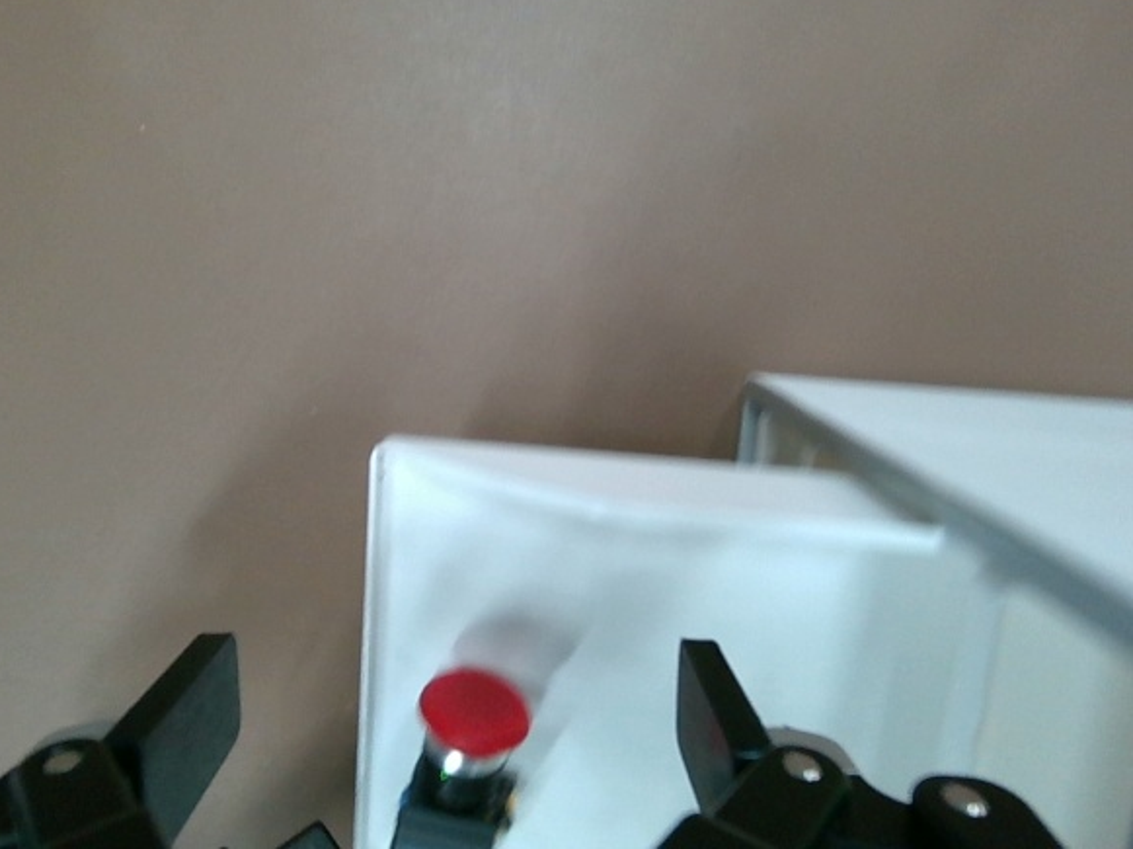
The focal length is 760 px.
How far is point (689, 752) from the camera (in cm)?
13.7
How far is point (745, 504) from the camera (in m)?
0.233
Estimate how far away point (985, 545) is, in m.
0.196
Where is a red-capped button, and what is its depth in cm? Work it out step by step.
Location: (476, 713)
Opposite edges: (425, 687), (524, 737)
Size in pixels = √((524 - 425)² + (737 - 687)²) = 111 px
True size ≈ 3.8 cm
Depth = focal length · true size / size in pixels = 760 · 3.8 / 111 = 26.0 cm
